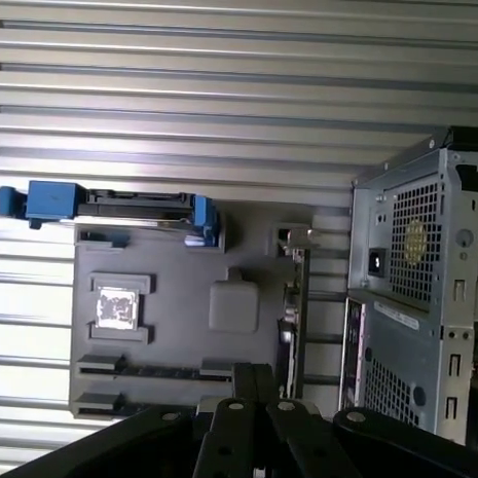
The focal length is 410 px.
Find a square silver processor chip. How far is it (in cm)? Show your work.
Location: (116, 307)
Edges: (115, 328), (118, 288)
Size in pixels = sqrt((118 - 115)^2 + (328 - 288)^2) = 40 px
True size ≈ 3.6 cm
Distance from the camera = focal length * true size / size in pixels = 410 * 3.6 / 40 = 36.9 cm
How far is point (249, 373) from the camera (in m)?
0.149
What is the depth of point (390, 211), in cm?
31.7
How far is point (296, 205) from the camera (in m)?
0.372
